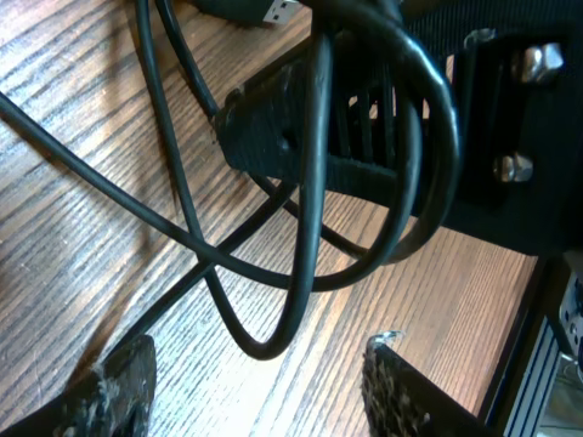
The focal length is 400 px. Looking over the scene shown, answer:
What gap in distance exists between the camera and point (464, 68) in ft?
0.240

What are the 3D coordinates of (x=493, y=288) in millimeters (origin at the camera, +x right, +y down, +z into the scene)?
(155, 54, 313)

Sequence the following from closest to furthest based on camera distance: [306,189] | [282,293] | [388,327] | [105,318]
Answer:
[306,189] < [105,318] < [282,293] < [388,327]

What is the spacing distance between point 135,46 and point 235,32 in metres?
0.042

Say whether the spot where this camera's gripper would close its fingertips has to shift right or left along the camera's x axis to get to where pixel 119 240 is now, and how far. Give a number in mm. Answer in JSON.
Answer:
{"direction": "left", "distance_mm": 50}

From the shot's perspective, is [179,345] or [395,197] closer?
[395,197]

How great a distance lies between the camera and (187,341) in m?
0.147

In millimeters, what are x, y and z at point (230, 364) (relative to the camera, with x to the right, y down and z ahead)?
(-25, 60, 159)

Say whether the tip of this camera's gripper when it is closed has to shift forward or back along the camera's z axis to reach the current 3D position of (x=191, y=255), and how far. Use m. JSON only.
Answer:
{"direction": "forward", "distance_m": 0.051}

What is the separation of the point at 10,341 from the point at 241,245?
84mm

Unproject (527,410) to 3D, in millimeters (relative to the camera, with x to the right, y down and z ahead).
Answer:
(184, 151, 318)

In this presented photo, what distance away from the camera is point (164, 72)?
0.136 metres

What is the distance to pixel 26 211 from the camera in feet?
0.362

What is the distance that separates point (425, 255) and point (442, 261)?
0.021 metres

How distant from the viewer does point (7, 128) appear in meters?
0.107

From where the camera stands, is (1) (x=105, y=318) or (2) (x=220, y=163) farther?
(2) (x=220, y=163)

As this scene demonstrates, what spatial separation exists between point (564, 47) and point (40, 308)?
0.139 m

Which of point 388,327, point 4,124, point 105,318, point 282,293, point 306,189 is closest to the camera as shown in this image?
point 306,189

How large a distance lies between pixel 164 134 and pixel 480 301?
10.36 inches

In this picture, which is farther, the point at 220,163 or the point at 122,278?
the point at 220,163

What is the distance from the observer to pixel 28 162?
0.110m

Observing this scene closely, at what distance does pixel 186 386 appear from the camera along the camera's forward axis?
14.7cm

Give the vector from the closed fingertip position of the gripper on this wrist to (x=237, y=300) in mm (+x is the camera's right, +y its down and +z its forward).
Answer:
(-15, 0, 65)

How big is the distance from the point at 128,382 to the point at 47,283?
6.1 centimetres

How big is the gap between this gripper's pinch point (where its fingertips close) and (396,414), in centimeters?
3.4

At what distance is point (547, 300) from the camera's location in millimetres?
341

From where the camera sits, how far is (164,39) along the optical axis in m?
0.136
